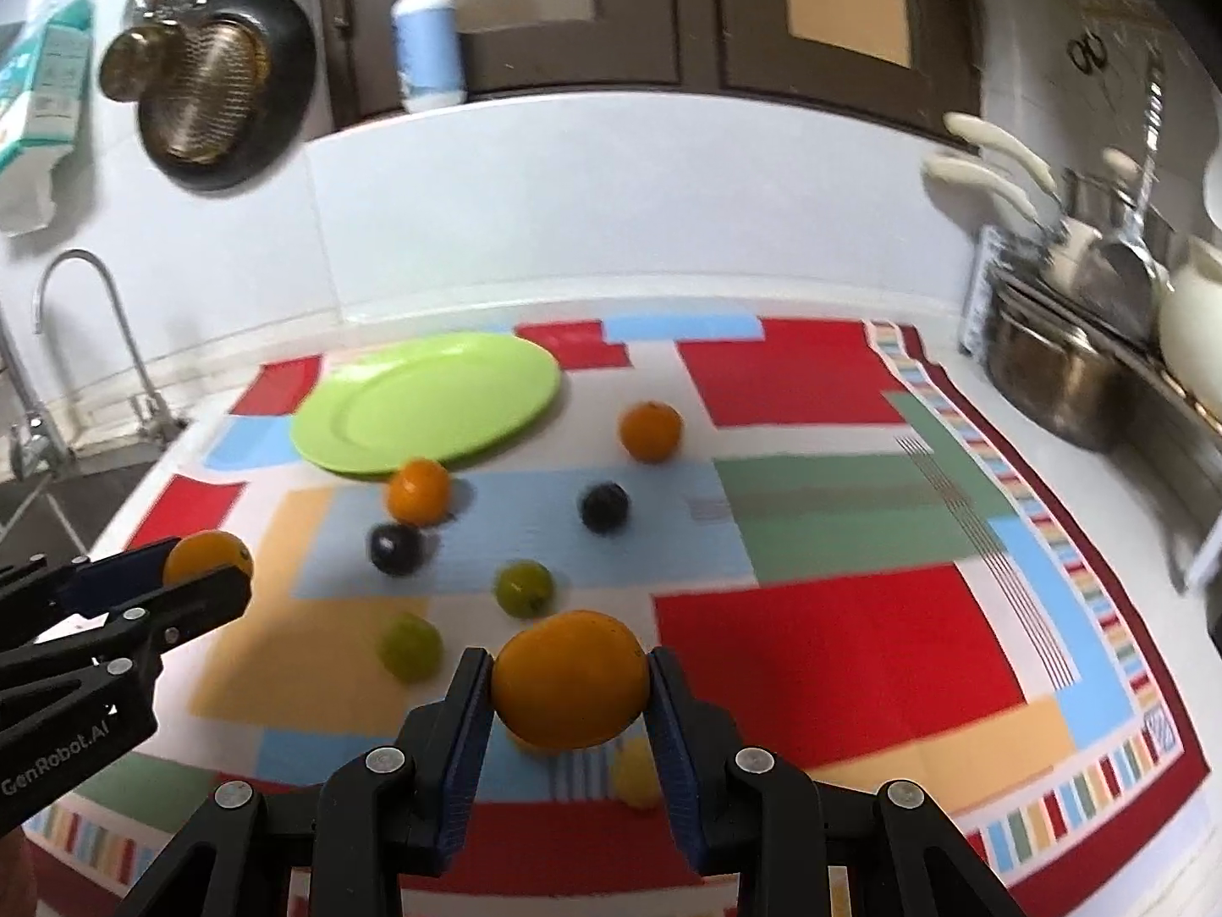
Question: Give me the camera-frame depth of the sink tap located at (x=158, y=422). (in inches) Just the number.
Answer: 17.1

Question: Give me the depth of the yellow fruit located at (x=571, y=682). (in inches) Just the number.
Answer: 4.1

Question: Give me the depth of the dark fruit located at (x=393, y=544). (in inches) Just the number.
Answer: 10.2

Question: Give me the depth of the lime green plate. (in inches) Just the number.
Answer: 16.1

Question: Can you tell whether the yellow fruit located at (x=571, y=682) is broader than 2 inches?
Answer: no

